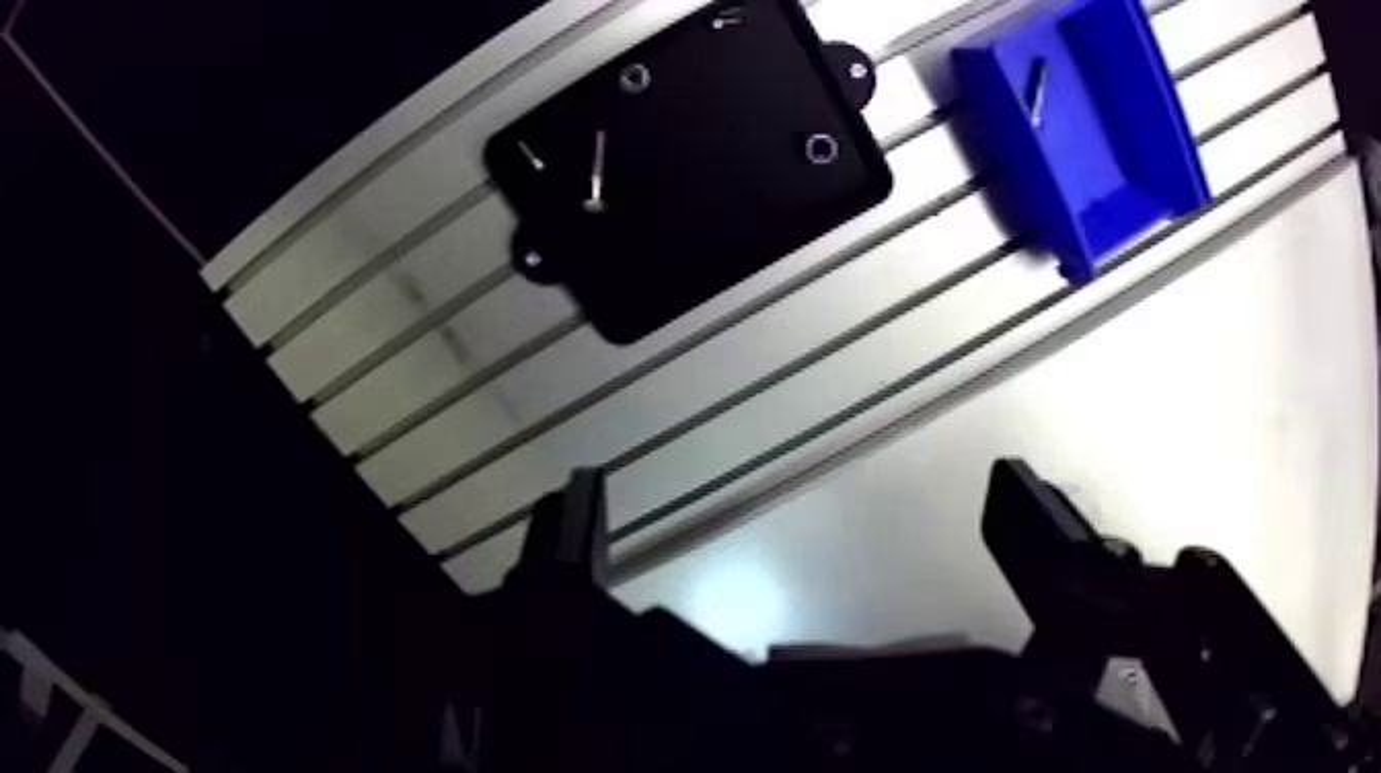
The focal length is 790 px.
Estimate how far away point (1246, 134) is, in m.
0.43
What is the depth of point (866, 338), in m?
0.50
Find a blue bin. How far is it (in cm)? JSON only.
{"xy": [1121, 173], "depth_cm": 44.5}
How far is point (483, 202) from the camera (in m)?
0.46
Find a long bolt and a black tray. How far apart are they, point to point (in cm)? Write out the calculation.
Long bolt: at (594, 171), depth ≈ 43.8 cm
Black tray: at (710, 225), depth ≈ 46.1 cm
Gap in the image plane ≈ 7.2 cm
Depth gap = 46.1 - 43.8 = 2.3 cm
Total distance = sqrt(gap in the image plane^2 + depth gap^2) = sqrt(7.2^2 + 2.3^2) = 7.6 cm
